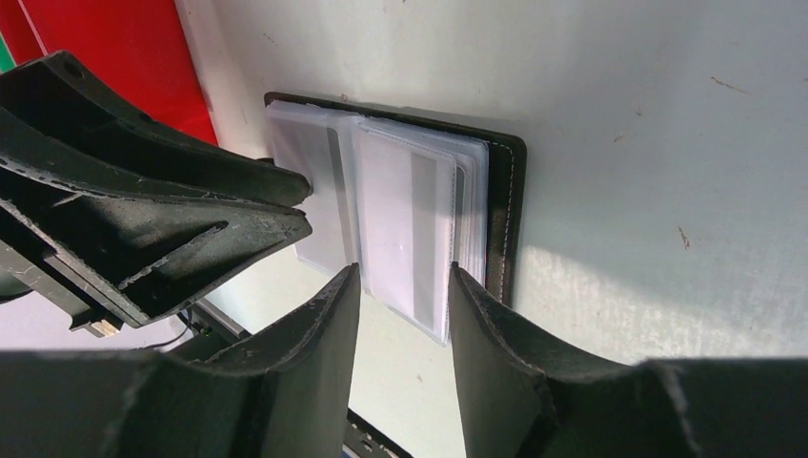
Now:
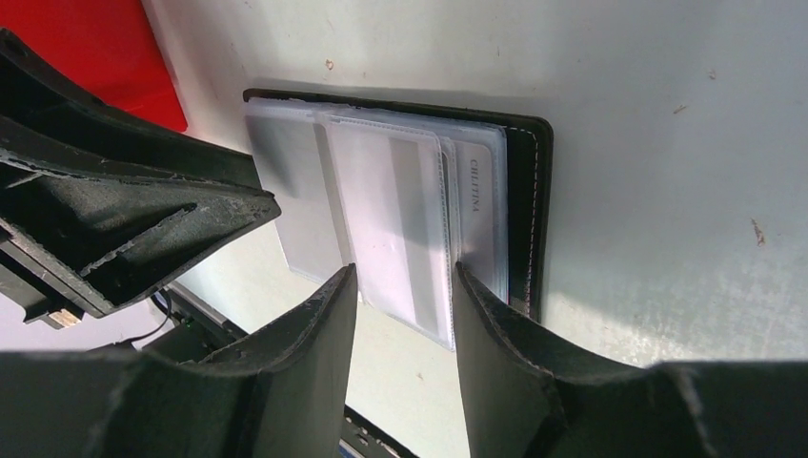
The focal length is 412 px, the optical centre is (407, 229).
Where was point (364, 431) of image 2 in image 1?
[368, 437]
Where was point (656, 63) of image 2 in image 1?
[599, 101]
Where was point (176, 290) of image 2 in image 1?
[198, 303]
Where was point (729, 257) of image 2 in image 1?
[665, 259]
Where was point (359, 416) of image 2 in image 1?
[363, 421]
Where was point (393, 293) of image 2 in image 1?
[394, 296]
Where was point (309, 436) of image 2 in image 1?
on the gripper
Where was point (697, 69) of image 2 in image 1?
[628, 106]
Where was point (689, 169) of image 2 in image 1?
[629, 186]
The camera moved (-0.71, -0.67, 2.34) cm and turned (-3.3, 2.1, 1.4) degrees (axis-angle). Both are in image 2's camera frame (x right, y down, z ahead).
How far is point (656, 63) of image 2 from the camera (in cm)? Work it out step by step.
Match in image 1: (599, 101)
Lens distortion: small
Corrected for the turn = (599, 101) rotated by (3.3, -2.1, -1.4) degrees = (581, 72)
Disparity in x = 581 - 656 = -75 px
Pixels from centre = 581 - 407 = 174 px
Depth = (focal length · move right - pixels from centre · move ahead) / disparity = (412 · (-0.71) - 174 · 2.34) / (-75) = (-292.52 - 407.16) / (-75) = -699.68 / (-75) = 9.3 cm
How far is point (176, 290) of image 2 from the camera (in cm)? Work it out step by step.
Match in image 1: (198, 303)
Lens distortion: small
Corrected for the turn = (198, 303) rotated by (3.3, -2.1, -1.4) degrees = (182, 285)
Disparity in x = 182 - 176 = 6 px, too small to triangulate
Estimated depth ≈ 50.8 cm
